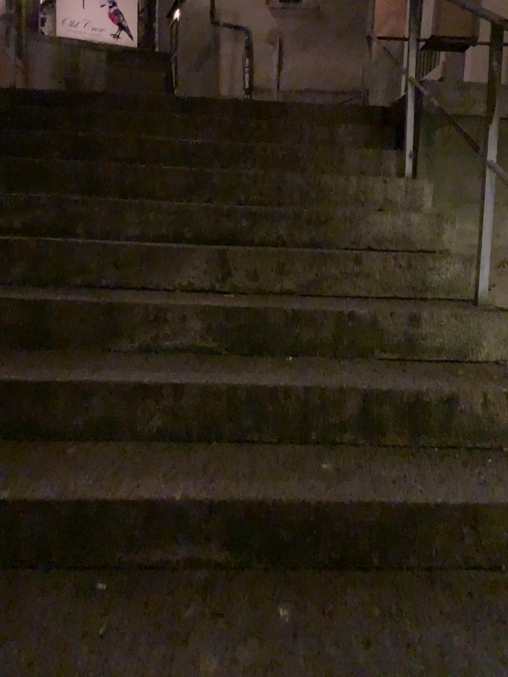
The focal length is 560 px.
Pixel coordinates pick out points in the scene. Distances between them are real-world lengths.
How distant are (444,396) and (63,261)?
1372 mm

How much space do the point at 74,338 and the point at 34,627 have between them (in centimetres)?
89

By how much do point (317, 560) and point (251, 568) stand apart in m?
0.14

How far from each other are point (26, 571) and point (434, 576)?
863 mm

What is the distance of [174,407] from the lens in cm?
146

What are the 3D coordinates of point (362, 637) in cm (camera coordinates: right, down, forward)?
(20, 56, 102)

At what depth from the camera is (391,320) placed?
1.80m

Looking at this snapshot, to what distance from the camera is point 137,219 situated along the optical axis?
2.30 meters

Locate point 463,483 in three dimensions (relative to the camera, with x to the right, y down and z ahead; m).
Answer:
(0.50, 0.36, 1.33)

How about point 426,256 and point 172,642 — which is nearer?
point 172,642

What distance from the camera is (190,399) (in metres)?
1.46

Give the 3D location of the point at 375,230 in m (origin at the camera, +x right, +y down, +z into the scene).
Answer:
(0.52, -0.42, 2.36)

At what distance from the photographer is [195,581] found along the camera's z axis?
1.15 metres

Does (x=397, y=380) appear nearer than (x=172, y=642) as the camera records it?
No

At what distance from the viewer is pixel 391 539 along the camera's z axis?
121 centimetres

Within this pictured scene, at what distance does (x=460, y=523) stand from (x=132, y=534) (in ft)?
2.31

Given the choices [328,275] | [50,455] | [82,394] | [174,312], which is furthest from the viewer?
[328,275]

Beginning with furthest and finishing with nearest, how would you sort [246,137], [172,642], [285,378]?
[246,137], [285,378], [172,642]

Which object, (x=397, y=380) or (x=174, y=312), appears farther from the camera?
(x=174, y=312)

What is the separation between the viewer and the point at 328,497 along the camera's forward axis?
3.98 ft

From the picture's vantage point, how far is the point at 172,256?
2.10 m

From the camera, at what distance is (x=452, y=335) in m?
1.80

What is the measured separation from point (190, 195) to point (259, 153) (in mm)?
630
